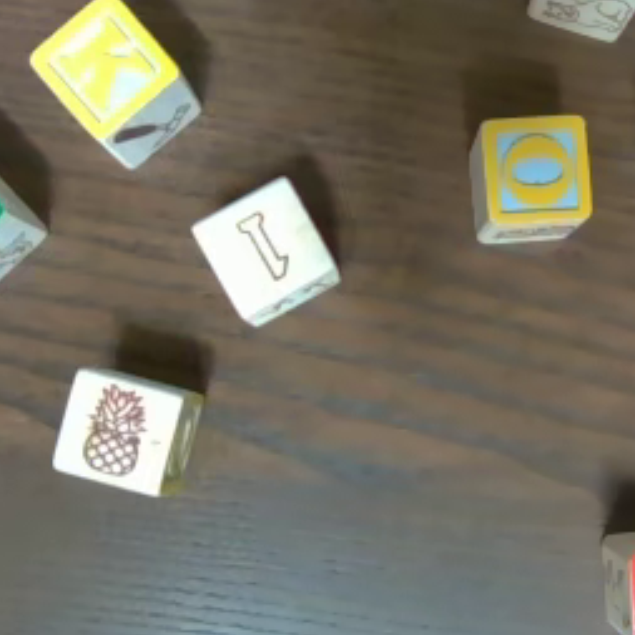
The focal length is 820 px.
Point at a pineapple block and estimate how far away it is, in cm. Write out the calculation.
Location: (121, 430)
Endpoints: (114, 485), (141, 377)
Size in the image = √((141 - 114)² + (485 - 377)²) = 111 px
Real size ≈ 3.1 cm
Depth = focal length × real size / size in the image = 820 × 3.1 / 111 = 22.9 cm
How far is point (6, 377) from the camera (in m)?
0.251
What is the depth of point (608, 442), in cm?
26.4
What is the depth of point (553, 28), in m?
0.257
